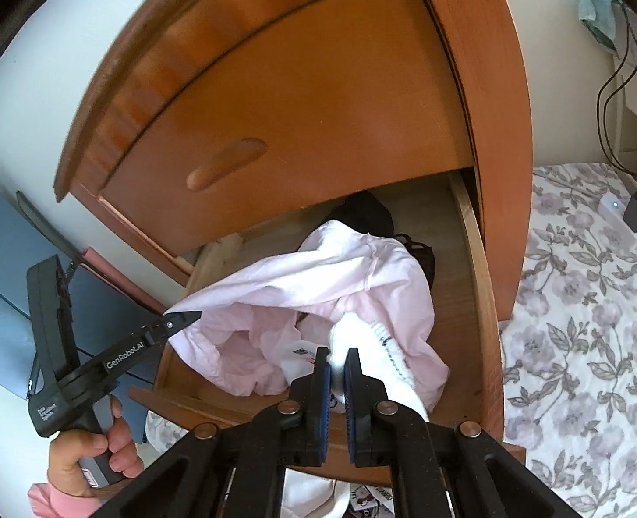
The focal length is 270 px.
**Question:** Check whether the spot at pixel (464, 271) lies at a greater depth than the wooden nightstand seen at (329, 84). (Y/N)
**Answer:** Y.

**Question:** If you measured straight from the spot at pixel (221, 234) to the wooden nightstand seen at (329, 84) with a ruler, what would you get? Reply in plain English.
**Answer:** The segment joining the spot at pixel (221, 234) and the wooden nightstand seen at (329, 84) has a length of 20.1 cm.

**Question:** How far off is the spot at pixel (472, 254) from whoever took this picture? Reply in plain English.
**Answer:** Relative to the camera, the spot at pixel (472, 254) sits at a depth of 17.0 cm.

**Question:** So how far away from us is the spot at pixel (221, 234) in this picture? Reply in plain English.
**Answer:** The spot at pixel (221, 234) is at a depth of 28.9 cm.

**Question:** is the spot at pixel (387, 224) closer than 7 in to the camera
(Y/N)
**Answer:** N.

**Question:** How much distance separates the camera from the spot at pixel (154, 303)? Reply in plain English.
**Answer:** The spot at pixel (154, 303) sits 154.3 cm from the camera.

